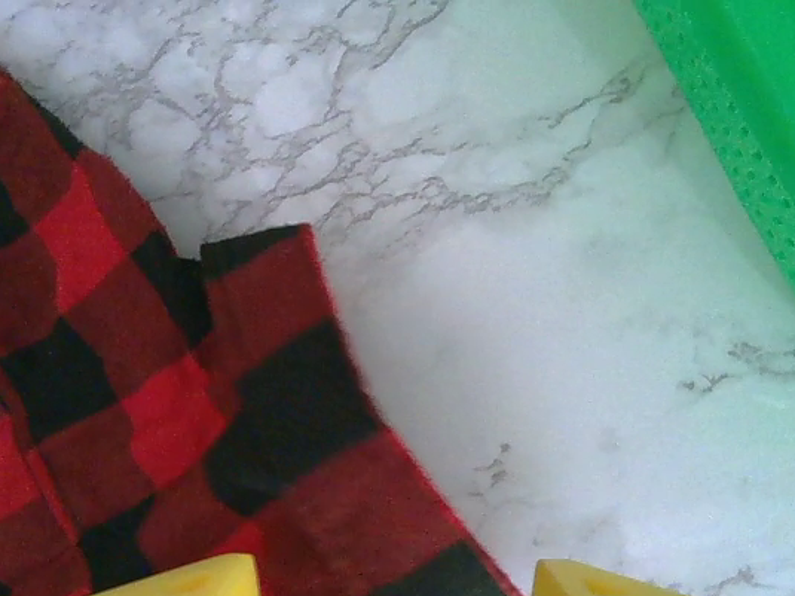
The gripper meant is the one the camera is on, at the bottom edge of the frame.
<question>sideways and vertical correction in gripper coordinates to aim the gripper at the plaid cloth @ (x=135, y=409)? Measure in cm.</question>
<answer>9.3 cm left, 3.1 cm down</answer>
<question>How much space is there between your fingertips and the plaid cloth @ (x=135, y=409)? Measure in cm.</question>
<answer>14.9 cm</answer>
